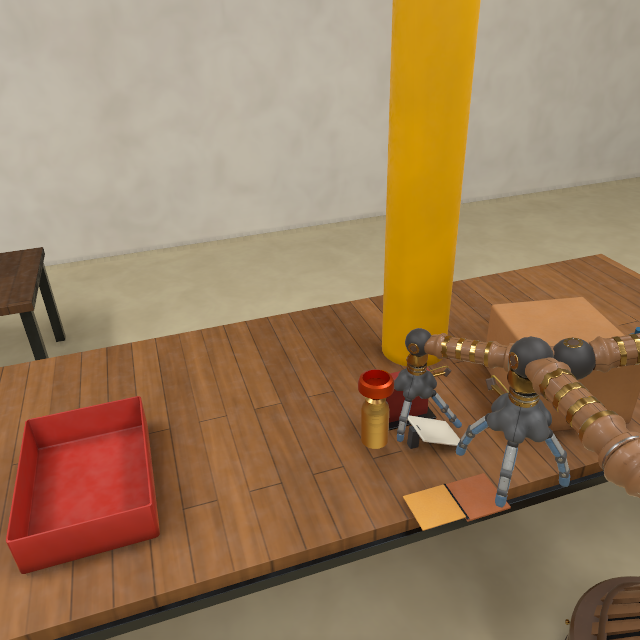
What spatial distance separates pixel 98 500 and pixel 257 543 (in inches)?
20.18

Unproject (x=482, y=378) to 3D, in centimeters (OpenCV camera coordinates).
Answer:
(61.4, 22.1, 218.4)

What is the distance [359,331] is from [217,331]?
62.1 cm

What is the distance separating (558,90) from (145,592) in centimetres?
607.3

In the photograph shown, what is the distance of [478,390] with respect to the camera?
2.122 meters

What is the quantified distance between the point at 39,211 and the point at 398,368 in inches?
152.92

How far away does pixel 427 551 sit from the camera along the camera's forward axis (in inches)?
97.16

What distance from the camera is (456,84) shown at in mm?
1743

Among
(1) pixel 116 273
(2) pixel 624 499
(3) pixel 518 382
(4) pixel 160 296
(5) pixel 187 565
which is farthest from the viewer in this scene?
(1) pixel 116 273

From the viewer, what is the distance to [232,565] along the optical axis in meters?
1.518

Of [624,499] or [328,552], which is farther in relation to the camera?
[624,499]

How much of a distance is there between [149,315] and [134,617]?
9.985 feet

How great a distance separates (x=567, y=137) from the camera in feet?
20.292

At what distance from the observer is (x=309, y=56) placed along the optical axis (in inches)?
194.94

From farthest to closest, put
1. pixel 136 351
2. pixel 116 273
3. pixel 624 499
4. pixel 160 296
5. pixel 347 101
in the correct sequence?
pixel 347 101 > pixel 116 273 > pixel 160 296 > pixel 624 499 > pixel 136 351

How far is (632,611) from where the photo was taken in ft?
5.998

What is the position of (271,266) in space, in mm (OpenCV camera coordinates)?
(-416, -459, 4954)

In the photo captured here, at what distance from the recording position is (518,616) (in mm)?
2208

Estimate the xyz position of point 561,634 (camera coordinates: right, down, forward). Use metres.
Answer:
(0.896, 1.167, 2.144)

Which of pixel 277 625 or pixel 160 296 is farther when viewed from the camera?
pixel 160 296

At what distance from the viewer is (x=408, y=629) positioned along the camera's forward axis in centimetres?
217.7

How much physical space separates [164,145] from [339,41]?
1.748m

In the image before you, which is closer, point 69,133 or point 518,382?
point 518,382
